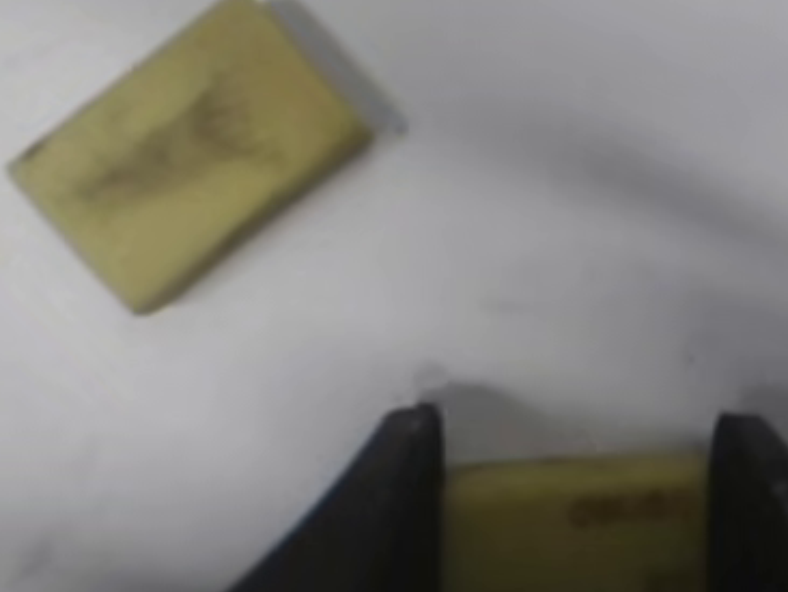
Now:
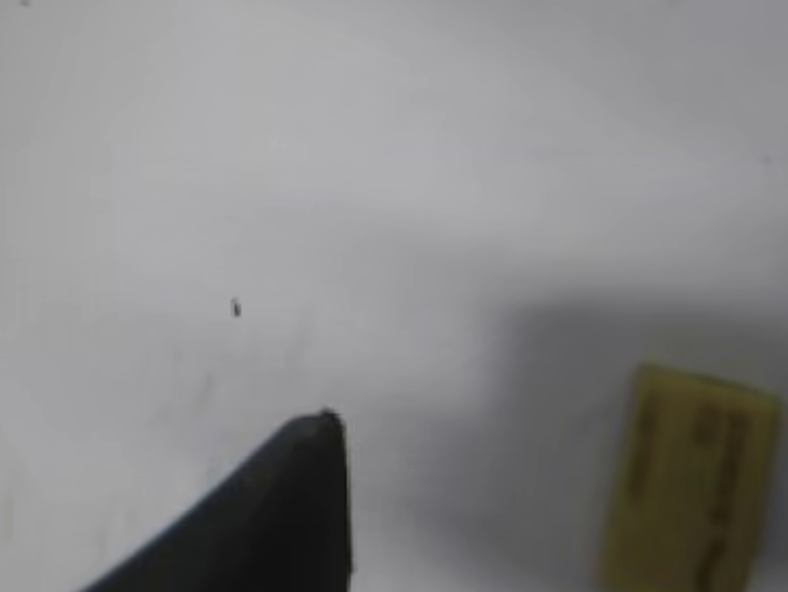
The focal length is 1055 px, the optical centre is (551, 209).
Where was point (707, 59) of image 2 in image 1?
out of view
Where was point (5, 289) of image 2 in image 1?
out of view
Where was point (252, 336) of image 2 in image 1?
out of view
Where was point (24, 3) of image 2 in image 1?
out of view
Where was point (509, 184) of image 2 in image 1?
out of view
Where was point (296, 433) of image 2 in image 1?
on the gripper
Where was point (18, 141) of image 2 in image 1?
out of view
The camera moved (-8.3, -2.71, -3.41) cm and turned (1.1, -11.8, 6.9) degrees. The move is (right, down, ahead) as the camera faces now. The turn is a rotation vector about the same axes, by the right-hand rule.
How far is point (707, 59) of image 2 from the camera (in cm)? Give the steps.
In image 1: out of view, so can't triangulate
Depth by eye ≈ 16.5 cm
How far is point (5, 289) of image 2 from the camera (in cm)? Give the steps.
In image 1: out of view, so can't triangulate
Depth by eye ≈ 17.8 cm
